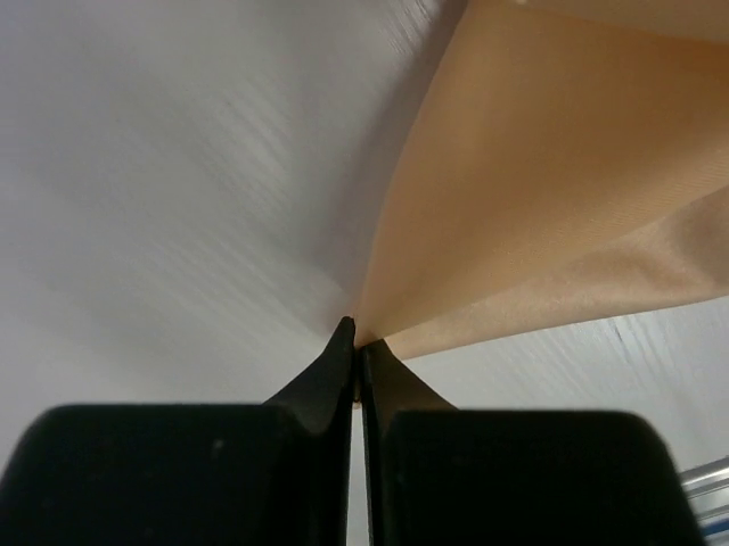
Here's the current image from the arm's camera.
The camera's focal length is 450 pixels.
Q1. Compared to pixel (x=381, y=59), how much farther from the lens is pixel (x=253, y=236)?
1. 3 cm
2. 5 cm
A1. 1. 3 cm

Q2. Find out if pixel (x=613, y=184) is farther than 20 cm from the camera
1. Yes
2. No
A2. 2. No

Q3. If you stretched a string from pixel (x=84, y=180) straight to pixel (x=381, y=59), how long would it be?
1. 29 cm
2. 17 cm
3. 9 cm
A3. 3. 9 cm

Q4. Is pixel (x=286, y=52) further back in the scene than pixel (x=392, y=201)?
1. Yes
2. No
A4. 2. No

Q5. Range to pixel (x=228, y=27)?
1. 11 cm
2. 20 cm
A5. 1. 11 cm

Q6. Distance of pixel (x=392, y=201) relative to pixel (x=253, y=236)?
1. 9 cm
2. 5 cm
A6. 2. 5 cm

